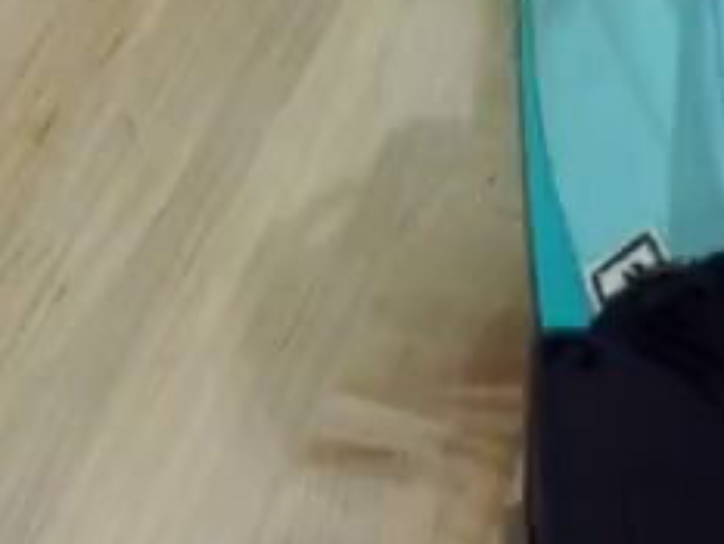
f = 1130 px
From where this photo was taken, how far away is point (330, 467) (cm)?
25.5 cm.
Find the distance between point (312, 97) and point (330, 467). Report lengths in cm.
10.0 cm.
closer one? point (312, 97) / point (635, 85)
Point (635, 85).
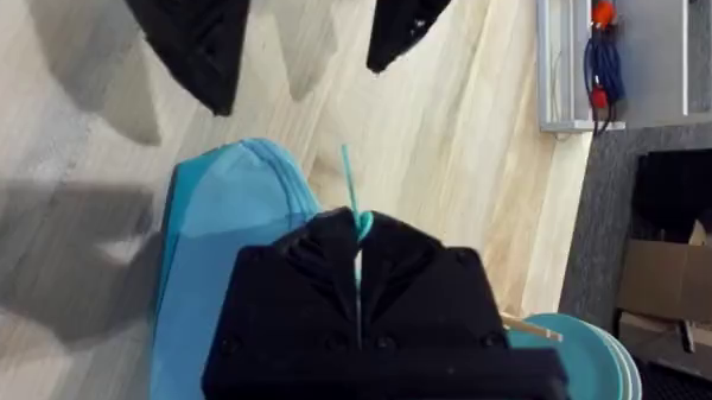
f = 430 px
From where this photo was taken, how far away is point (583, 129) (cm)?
50.4 cm.
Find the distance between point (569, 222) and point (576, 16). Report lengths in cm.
25.3 cm.
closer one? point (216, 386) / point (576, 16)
Point (216, 386).
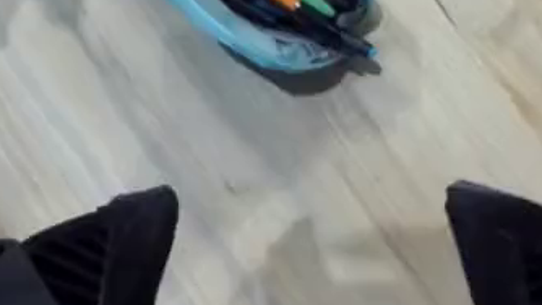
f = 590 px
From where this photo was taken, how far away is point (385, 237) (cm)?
43.6 cm.
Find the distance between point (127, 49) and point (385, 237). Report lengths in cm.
24.8 cm.
